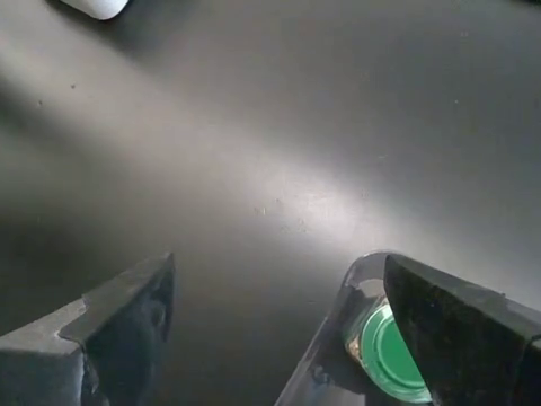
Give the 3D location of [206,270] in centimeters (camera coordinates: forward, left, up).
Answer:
(31.4, 5.5, -5.8)

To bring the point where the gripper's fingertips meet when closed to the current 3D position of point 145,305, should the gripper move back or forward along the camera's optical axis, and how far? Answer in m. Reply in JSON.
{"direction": "back", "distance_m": 0.028}

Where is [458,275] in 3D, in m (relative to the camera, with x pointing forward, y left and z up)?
(0.276, -0.138, -0.054)

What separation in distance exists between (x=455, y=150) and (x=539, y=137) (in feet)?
0.19

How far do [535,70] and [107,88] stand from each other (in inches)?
15.73

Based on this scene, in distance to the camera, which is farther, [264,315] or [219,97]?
[219,97]

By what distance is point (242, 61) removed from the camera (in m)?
0.36

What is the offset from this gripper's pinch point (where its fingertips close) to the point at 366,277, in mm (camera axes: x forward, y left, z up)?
(177, -70, -39)

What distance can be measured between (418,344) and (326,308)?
0.657ft

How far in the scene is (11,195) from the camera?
1.234 feet

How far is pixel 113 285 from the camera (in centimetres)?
7.8

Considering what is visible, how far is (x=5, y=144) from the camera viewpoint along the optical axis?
397 millimetres

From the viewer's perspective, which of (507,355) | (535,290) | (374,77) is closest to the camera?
(507,355)

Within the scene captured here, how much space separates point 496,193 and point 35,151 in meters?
0.44

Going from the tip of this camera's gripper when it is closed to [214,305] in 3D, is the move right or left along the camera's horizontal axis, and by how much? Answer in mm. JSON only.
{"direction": "left", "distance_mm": 51}

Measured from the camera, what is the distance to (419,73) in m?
0.32

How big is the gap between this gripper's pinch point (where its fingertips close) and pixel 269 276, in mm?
197

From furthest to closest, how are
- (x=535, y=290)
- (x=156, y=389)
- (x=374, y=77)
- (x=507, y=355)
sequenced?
1. (x=374, y=77)
2. (x=156, y=389)
3. (x=535, y=290)
4. (x=507, y=355)

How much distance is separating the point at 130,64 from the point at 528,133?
37.9cm

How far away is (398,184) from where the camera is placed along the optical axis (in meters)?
0.30

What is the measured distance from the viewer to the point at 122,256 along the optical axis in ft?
1.09

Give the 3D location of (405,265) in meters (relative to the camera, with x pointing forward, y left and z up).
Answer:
(0.097, -0.035, -0.016)

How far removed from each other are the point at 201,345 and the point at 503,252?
24.2cm

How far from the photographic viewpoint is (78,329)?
0.06 meters

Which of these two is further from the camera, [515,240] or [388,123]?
[388,123]

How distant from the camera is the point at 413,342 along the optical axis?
0.09m

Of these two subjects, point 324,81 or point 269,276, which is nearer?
point 269,276
